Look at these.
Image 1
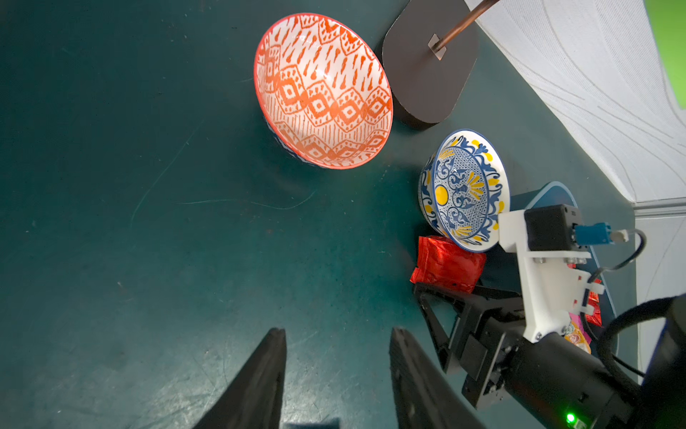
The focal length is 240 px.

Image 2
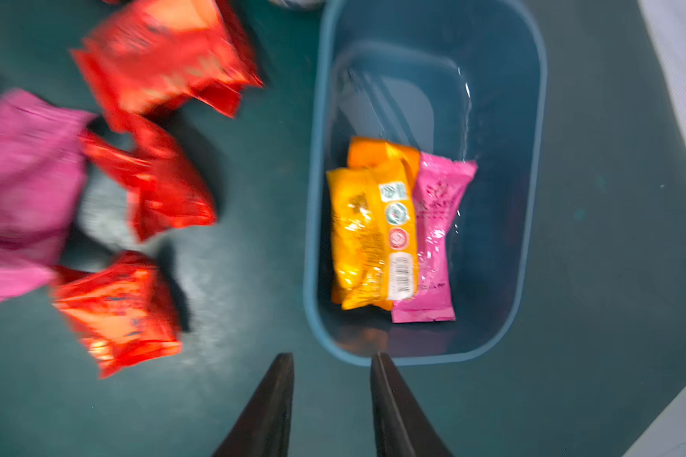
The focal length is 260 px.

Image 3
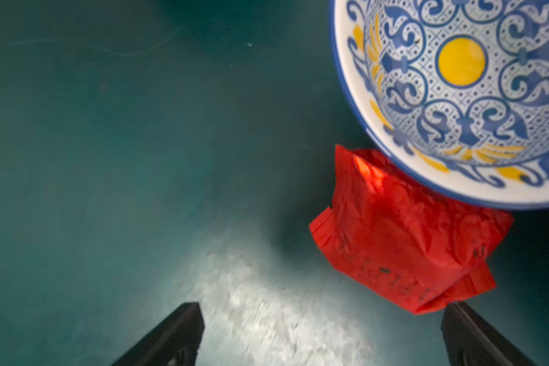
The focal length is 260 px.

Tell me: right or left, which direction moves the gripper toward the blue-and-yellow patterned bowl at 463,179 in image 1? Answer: Right
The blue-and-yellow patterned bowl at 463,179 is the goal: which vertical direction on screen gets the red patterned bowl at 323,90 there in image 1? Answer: Down
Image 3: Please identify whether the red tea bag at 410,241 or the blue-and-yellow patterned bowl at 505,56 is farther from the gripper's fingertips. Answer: The blue-and-yellow patterned bowl
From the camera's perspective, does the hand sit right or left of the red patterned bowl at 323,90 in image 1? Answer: Right
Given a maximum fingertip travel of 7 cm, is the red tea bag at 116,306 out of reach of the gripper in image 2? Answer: Yes
